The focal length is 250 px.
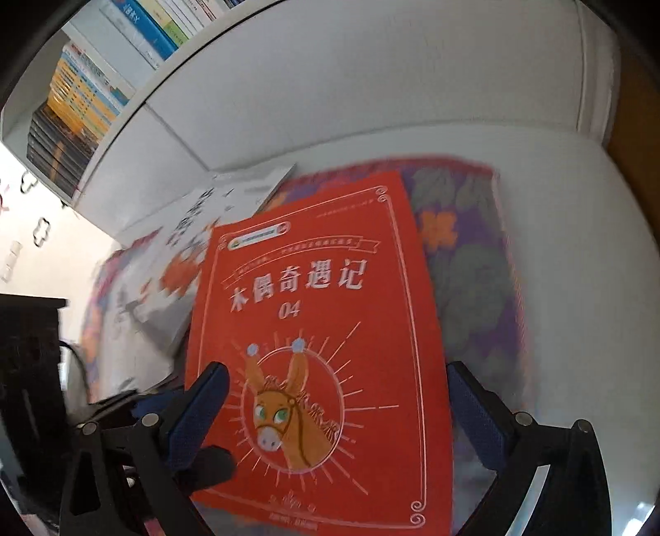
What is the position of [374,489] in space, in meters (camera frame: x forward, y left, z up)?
(0.086, -0.019, -0.087)

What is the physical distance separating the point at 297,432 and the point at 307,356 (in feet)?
0.13

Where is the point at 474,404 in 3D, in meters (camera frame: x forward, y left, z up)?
(0.073, -0.050, -0.040)

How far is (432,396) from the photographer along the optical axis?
9.7 centimetres

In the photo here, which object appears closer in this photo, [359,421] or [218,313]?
[359,421]

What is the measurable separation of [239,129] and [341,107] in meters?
0.12

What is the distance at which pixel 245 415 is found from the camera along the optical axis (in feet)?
0.41

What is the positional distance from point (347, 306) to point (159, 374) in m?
0.17

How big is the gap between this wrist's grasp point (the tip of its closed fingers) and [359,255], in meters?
0.06

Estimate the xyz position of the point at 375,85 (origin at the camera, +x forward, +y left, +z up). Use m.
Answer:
(0.170, -0.040, 0.186)

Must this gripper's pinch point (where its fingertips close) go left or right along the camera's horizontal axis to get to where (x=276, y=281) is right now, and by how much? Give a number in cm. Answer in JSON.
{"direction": "left", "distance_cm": 3.6}

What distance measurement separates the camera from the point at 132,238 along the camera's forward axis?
40.2 cm

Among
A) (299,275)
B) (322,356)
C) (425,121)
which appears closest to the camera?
(322,356)

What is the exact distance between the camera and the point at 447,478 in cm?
7.8

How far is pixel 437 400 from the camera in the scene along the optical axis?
96mm

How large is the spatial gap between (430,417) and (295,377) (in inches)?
2.77

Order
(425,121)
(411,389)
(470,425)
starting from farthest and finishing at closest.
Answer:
(425,121)
(411,389)
(470,425)

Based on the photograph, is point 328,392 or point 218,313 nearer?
point 328,392

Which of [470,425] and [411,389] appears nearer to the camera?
[470,425]

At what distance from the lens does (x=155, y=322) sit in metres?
0.19

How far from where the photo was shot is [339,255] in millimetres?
147

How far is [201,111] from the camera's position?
0.21 meters

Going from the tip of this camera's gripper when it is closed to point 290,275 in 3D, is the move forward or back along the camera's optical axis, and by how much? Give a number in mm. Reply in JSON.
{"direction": "forward", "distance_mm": 26}

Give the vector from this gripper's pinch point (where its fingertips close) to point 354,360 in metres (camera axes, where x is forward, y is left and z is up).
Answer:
(-0.011, -0.010, 0.003)

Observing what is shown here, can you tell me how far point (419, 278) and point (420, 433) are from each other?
0.07 m

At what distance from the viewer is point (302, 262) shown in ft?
0.51

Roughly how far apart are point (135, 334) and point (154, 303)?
0.155ft
